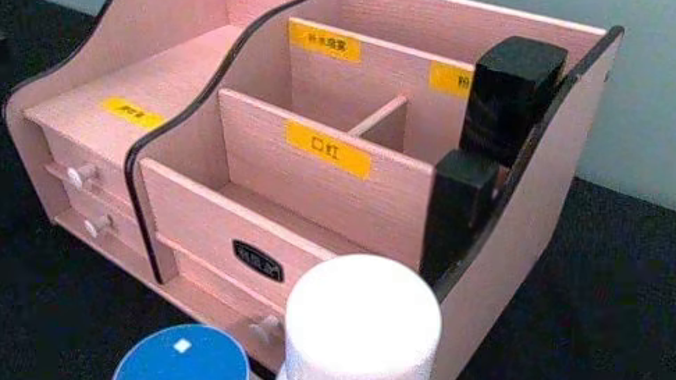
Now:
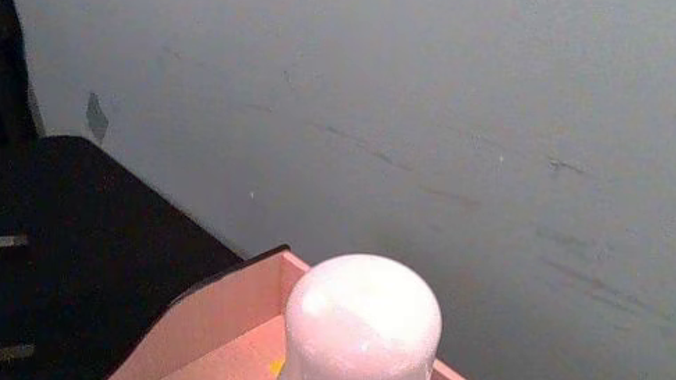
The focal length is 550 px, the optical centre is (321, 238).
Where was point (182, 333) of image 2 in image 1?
[142, 16]
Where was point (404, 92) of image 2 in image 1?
out of view
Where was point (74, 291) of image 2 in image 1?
hidden
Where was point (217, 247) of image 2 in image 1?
hidden
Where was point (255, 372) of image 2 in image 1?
[213, 53]
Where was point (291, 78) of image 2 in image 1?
out of view
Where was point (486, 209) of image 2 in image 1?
out of view
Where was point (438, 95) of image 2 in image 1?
out of view
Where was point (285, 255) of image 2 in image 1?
out of view
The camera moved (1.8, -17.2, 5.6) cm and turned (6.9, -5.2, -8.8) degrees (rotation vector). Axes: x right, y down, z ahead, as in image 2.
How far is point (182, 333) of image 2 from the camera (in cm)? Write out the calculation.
In image 1: (142, 16)
Lens distortion: small
Without the rotation = (142, 16) rotated by (-6.9, 5.2, 8.8) degrees = (230, 74)
Shift in y = 74 - 333 = -259 px
Pixels from centre = 74 - 238 = -164 px
Depth = (focal length * move down - pixels from centre * move ahead) / shift = (550 * (-17.2) - (-164) * 5.6) / (-259) = (-9460 - (-918.4)) / (-259) = -8541.6 / (-259) = 33.0 cm
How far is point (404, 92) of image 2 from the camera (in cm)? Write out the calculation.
In image 1: out of view, so can't triangulate
Depth ≈ 35.3 cm
